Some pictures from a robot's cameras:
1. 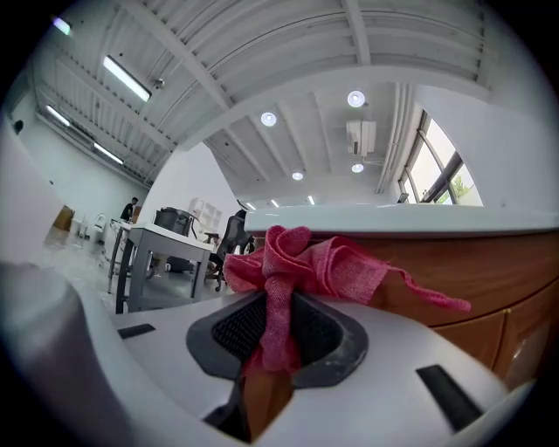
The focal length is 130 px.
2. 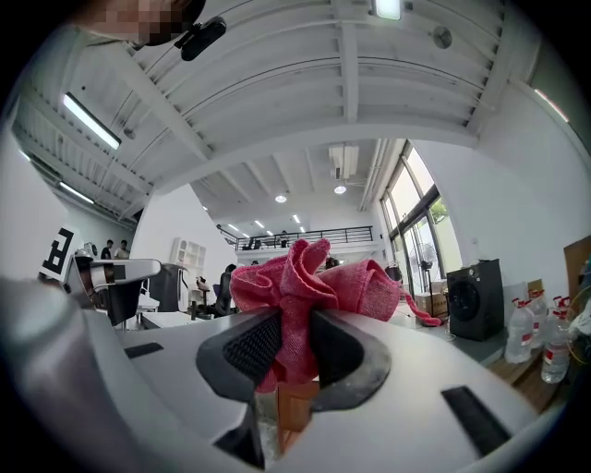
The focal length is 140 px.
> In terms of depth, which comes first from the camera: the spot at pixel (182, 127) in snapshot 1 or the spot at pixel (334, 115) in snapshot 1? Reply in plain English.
The spot at pixel (182, 127) in snapshot 1, it seems.
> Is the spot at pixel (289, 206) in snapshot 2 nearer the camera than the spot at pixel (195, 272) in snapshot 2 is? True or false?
false
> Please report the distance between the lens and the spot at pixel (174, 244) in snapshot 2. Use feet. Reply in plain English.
About 9.5 feet from the camera.
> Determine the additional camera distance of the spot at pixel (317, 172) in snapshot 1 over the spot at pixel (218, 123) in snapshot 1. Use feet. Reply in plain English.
Depth difference is 16.4 feet.
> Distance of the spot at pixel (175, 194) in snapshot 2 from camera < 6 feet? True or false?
false
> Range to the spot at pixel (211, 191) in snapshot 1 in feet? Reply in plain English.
12.0 feet, roughly.
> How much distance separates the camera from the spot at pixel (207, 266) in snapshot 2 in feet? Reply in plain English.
About 12.4 feet.
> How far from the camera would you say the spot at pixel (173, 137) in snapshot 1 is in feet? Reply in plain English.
6.8 feet or so.
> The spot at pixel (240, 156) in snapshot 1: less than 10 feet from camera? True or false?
false
